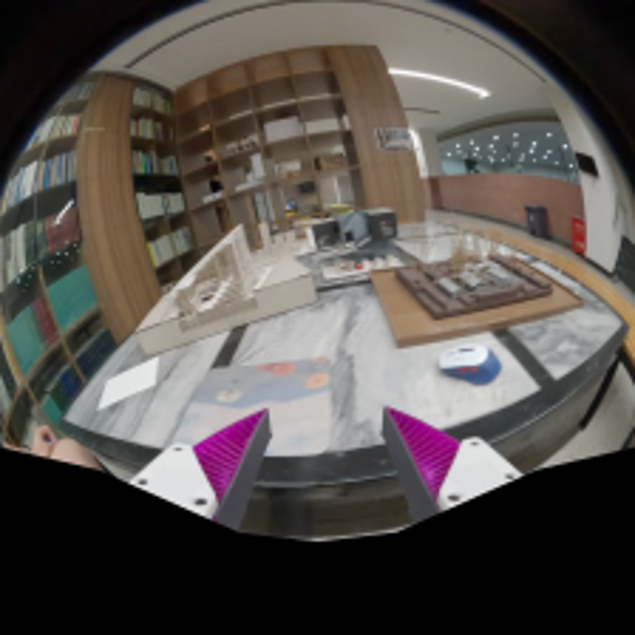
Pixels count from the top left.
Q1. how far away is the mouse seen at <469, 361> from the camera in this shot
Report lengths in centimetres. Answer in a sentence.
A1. From the lens, the mouse seen at <469, 361> is about 31.5 cm away.

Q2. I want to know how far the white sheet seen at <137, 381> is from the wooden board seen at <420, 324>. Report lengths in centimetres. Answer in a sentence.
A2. Going straight from the white sheet seen at <137, 381> to the wooden board seen at <420, 324> covers 67.8 cm.

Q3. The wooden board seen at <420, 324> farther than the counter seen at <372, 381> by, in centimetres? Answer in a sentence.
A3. From the camera, the wooden board seen at <420, 324> is more distant than the counter seen at <372, 381> by 9.7 cm.

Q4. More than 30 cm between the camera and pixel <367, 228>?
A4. yes

